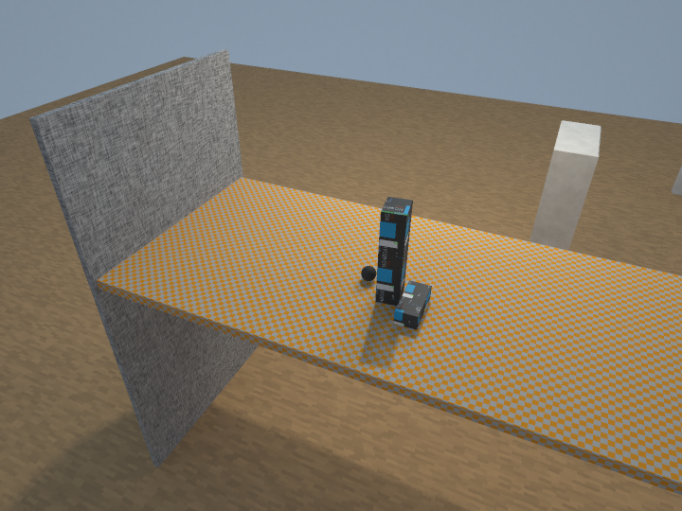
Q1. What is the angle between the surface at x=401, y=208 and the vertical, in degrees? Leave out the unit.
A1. 90

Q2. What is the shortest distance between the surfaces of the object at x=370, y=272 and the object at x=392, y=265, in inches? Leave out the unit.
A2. 0.8

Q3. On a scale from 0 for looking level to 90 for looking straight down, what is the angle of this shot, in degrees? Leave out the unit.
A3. 35

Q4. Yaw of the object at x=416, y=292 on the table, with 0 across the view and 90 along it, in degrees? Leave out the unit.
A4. 68

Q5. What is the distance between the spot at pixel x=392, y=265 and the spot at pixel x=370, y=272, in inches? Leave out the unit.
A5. 5.1

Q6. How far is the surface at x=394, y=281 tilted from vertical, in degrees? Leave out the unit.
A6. 0

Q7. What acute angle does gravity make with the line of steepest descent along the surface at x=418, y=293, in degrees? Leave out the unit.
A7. 90

